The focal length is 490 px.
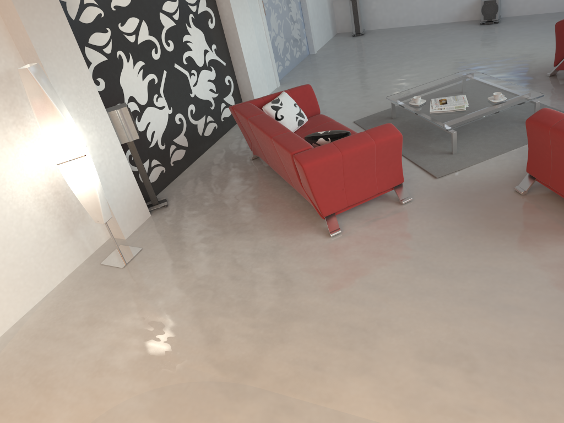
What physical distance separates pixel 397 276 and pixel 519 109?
9.40ft

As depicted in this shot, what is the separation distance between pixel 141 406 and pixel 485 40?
271 inches

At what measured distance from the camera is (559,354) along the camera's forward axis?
272 centimetres

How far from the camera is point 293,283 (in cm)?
367

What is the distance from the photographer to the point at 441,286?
333 cm

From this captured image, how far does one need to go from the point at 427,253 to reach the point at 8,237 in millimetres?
3252

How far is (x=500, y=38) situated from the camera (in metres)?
7.20

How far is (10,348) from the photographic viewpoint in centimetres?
372

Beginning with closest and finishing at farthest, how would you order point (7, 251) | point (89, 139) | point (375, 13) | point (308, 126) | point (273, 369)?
point (273, 369) → point (7, 251) → point (89, 139) → point (308, 126) → point (375, 13)

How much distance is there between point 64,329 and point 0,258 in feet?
2.49

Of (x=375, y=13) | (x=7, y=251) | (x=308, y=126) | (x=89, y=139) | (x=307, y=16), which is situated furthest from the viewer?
(x=375, y=13)

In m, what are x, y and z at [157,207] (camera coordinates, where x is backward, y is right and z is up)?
(-5.01, -1.28, 0.04)

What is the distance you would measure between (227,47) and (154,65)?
4.61 feet

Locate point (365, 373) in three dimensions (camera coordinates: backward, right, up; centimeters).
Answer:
(-288, 49, -95)

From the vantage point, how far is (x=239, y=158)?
18.6 feet

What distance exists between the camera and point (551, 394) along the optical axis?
8.32 feet

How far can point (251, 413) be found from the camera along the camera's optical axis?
9.22 feet

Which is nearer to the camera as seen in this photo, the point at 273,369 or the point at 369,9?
the point at 273,369

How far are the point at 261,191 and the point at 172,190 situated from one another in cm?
109

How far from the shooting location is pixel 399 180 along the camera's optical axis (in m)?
4.23

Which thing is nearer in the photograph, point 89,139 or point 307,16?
point 89,139

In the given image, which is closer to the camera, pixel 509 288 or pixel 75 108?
pixel 509 288

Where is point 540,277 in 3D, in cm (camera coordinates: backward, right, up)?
(-321, 170, -44)
